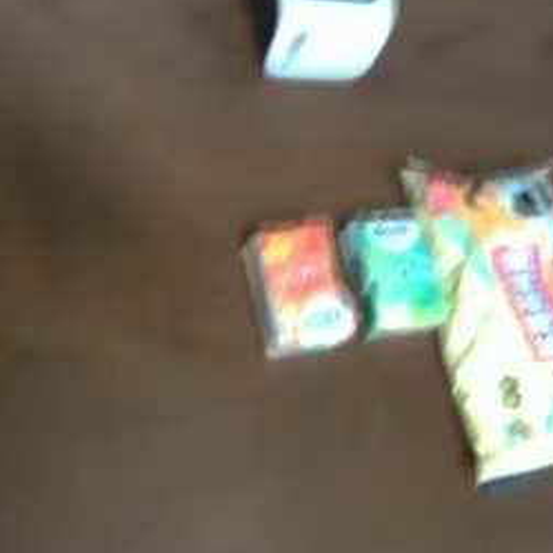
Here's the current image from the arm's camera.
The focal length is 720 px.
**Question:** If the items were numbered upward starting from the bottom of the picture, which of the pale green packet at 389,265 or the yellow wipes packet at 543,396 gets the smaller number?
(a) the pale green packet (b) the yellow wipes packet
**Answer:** b

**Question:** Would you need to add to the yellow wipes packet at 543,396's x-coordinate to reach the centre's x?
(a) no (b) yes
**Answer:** a

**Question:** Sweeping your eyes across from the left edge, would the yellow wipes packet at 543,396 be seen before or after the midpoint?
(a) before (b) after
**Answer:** b

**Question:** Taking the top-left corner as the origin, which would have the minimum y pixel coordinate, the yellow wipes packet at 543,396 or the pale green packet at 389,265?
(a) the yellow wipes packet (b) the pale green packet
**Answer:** b

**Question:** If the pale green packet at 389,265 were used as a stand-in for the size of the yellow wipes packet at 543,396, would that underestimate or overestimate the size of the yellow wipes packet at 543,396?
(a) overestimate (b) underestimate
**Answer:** b

